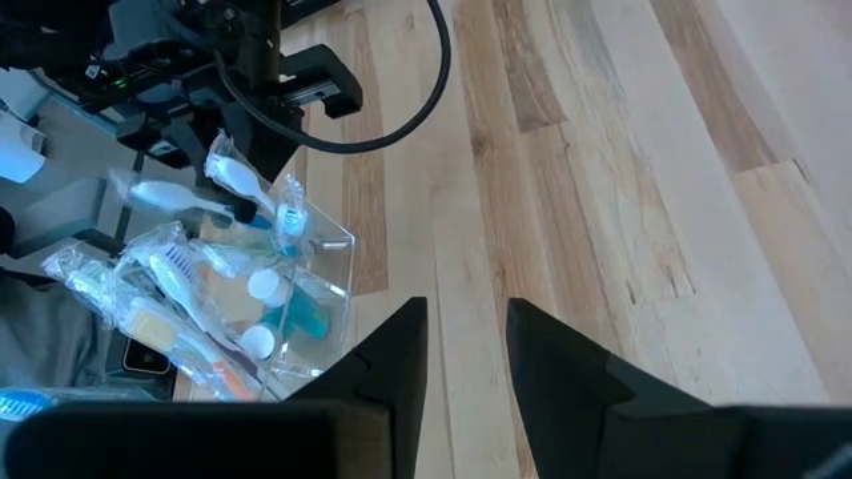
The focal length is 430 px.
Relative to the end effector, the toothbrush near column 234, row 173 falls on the left.
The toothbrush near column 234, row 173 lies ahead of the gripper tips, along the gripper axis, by 5.2 inches.
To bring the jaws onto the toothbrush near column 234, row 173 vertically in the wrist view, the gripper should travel 0.3 inches up.
